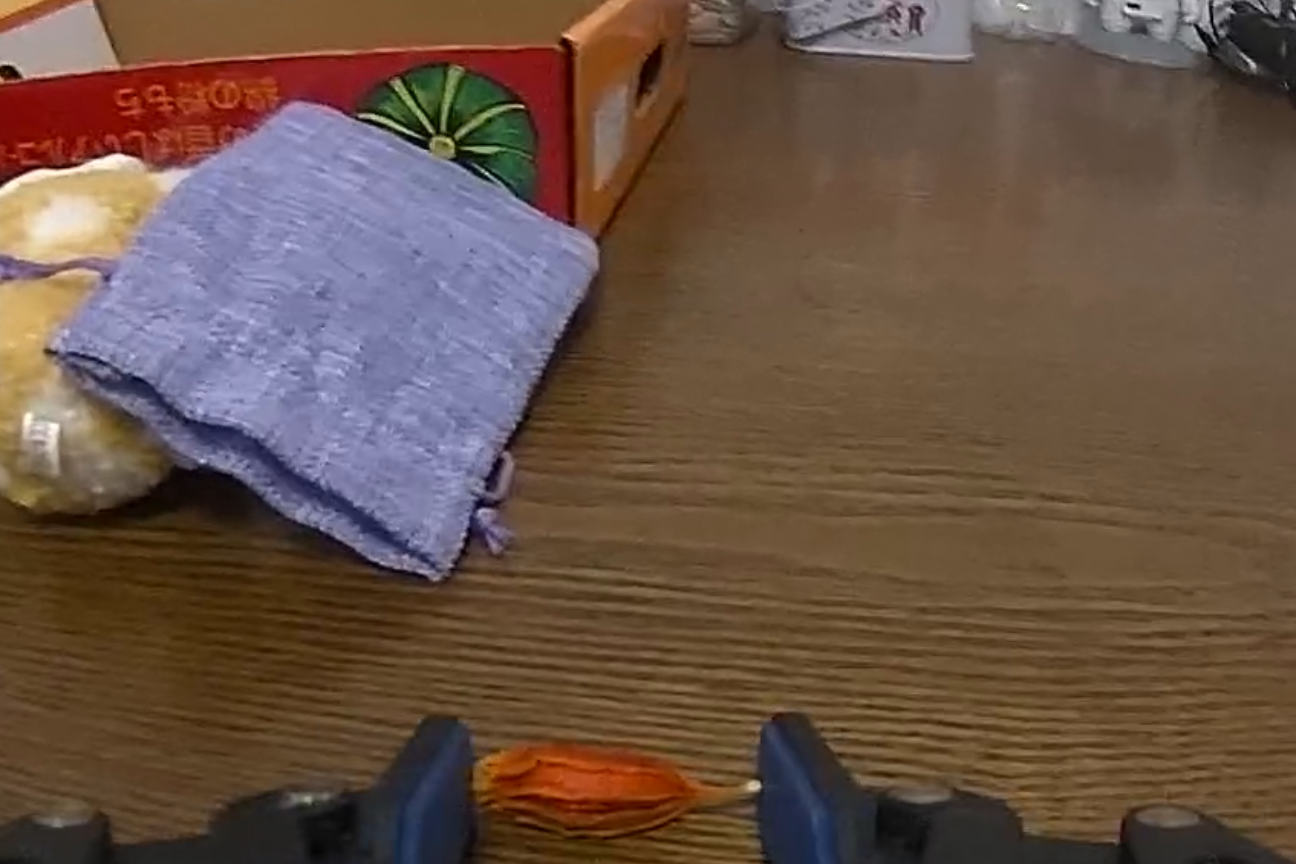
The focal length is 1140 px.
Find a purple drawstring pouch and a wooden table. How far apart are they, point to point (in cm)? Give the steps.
Purple drawstring pouch: at (340, 306), depth: about 23.7 cm
Wooden table: at (1074, 444), depth: about 25.2 cm
Difference in the image plane: about 16.9 cm
Depth difference = 25.2 - 23.7 = 1.5 cm
Distance = sqrt(difference in the image plane^2 + depth difference^2) = sqrt(16.9^2 + 1.5^2) = 17.0 cm
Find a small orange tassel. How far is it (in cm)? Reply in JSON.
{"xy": [592, 791], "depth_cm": 15.9}
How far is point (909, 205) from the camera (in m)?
0.384
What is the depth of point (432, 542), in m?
0.213
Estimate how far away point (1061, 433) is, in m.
0.255
